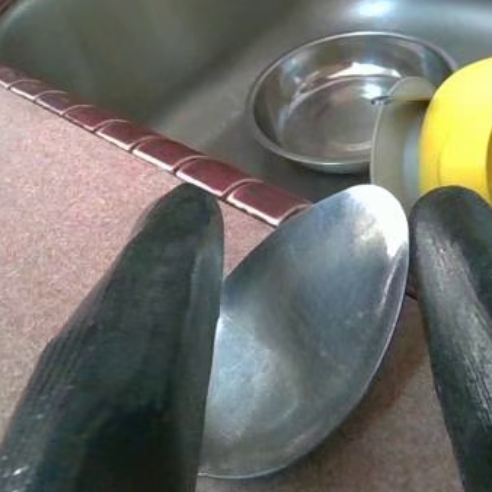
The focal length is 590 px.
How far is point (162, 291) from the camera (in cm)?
7.2
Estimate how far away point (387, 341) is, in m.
0.101
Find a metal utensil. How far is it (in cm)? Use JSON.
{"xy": [312, 302], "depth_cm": 11.0}
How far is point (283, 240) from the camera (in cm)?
12.0
